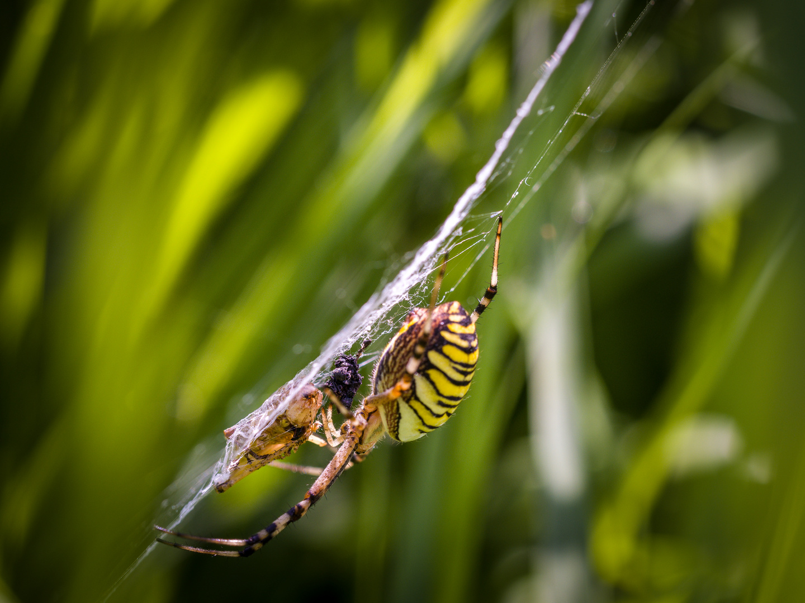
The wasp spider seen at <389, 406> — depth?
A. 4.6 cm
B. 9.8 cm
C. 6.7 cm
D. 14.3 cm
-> A
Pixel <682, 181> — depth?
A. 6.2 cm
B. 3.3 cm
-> A
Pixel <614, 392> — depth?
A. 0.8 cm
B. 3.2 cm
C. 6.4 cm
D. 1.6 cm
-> C
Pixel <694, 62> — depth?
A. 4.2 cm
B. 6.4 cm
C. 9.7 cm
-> B
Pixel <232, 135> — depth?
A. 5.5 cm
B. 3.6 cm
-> A
